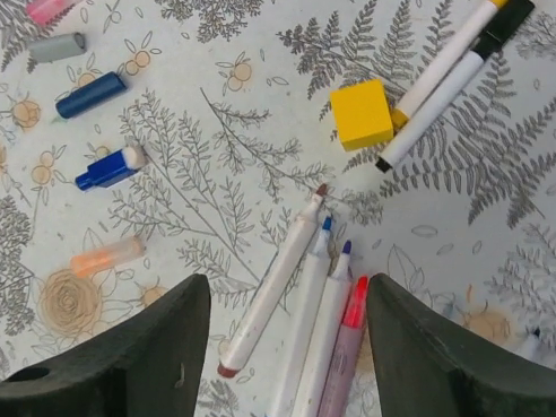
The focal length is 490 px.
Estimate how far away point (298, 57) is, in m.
0.261
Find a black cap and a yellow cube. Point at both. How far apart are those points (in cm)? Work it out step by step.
Black cap: at (506, 18), depth ≈ 23.0 cm
Yellow cube: at (362, 113), depth ≈ 22.8 cm
Offset across the image ≈ 8.3 cm
Depth offset = 23.0 - 22.8 = 0.2 cm
Total distance = √(offset across the image² + depth offset²) = √(8.3² + 0.2²) = 8.3 cm
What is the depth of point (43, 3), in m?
0.283
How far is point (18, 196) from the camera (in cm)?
29.3
